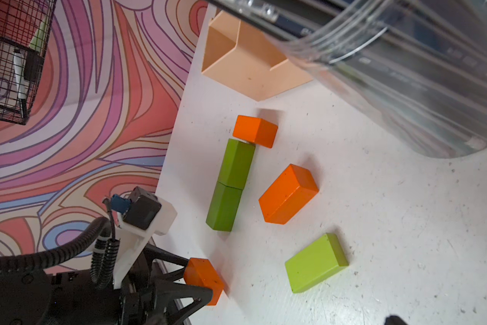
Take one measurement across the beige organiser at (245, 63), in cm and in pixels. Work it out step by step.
True size ≈ 13.0 cm
Edges: (206, 39), (296, 86)
Size in pixels = √((296 - 206)² + (86 - 39)²) = 102 px
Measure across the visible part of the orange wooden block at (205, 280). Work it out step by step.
True size ≈ 6.1 cm
Edges: (188, 263), (220, 294)
Size in pixels = √((220 - 188)² + (294 - 263)²) = 45 px
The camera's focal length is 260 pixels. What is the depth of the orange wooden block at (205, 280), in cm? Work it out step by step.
Depth = focal length · true size / size in pixels = 260 · 6.1 / 45 = 35.2 cm
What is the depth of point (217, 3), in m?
0.086
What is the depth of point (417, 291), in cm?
18.2
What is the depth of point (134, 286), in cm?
27.4
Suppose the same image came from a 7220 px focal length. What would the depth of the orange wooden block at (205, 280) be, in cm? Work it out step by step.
Depth = focal length · true size / size in pixels = 7220 · 6.1 / 45 = 978.7 cm
